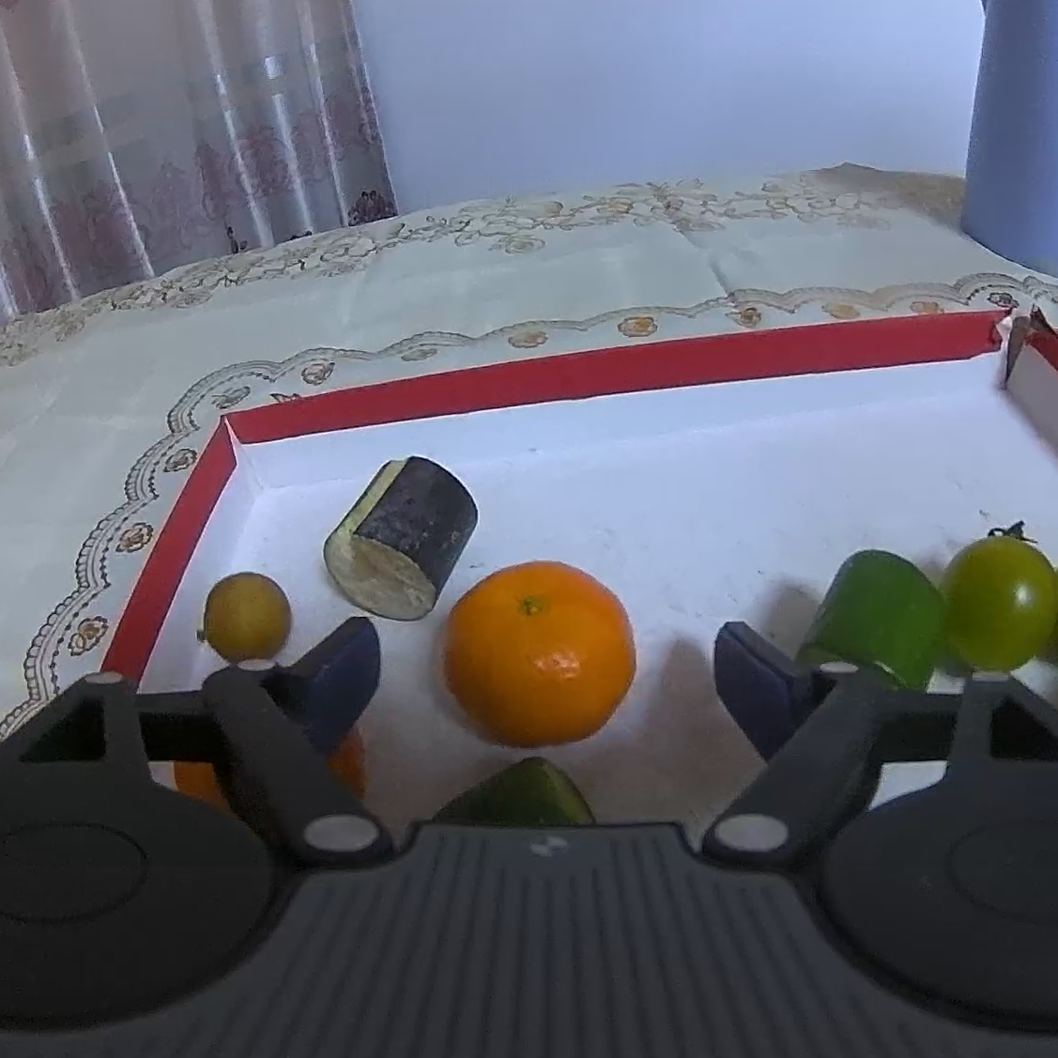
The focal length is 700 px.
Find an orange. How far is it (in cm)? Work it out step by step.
Position in the image: (538, 653)
Opposite edges: (444, 667), (632, 641)
Size in pixels = sqrt((632 - 444)^2 + (667 - 641)^2) = 190 px
Actual size ≈ 4.1 cm
Depth = focal length * actual size / size in pixels = 700 * 4.1 / 190 = 15.1 cm
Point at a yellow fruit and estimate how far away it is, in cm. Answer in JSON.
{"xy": [246, 615], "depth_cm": 17.3}
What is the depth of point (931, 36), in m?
0.734
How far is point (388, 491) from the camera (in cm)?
18.5
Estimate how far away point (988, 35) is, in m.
0.323
